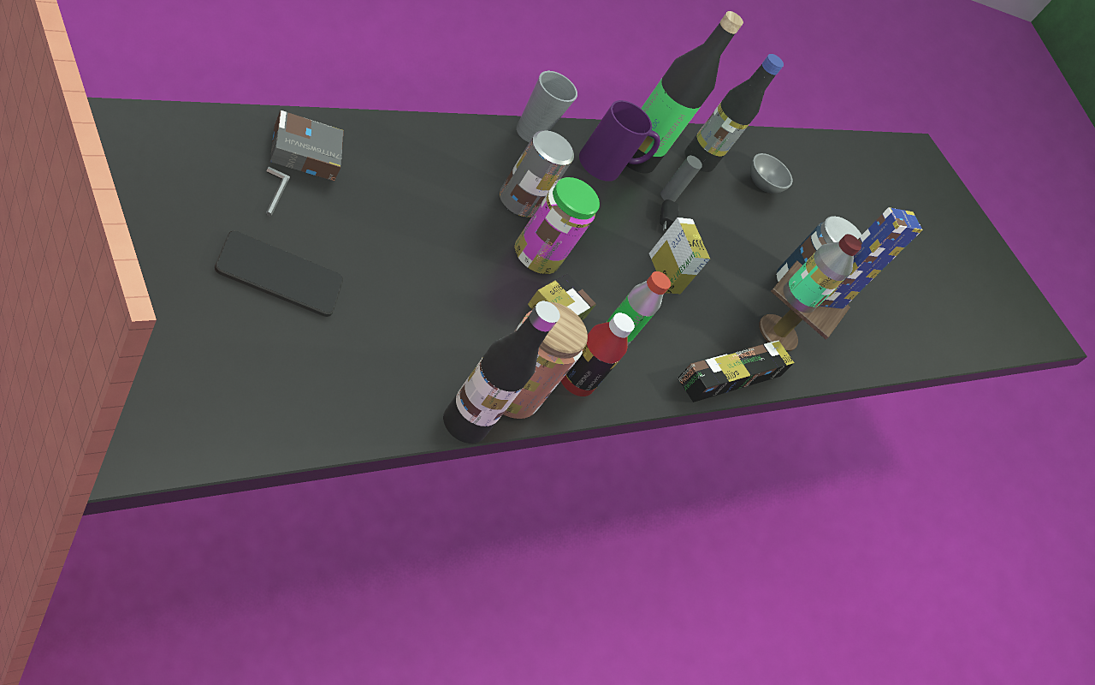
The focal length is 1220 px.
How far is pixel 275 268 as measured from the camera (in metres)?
1.518

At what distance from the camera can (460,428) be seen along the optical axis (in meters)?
1.485

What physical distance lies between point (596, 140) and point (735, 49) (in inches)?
88.76

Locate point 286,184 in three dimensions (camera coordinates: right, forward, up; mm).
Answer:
(-346, 1619, 209)

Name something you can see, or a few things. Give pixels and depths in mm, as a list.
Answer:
- box (735, 371): 1758 mm
- bottle (643, 301): 1664 mm

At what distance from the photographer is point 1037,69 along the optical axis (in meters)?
5.071

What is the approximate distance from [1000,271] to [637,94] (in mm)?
1487

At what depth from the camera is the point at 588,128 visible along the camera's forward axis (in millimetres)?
2015

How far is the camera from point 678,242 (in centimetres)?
182.7

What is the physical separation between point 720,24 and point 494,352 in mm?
718

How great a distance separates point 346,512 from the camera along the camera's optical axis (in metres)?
2.276

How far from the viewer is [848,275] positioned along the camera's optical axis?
1768 millimetres

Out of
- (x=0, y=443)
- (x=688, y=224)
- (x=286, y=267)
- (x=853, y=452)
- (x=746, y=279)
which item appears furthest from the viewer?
(x=853, y=452)

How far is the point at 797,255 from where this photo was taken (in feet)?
6.420

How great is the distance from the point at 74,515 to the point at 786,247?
126.6cm

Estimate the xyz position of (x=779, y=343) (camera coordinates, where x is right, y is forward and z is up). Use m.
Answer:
(0.350, 1.843, -0.002)

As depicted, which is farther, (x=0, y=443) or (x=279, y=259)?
(x=279, y=259)

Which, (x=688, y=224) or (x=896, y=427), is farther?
(x=896, y=427)
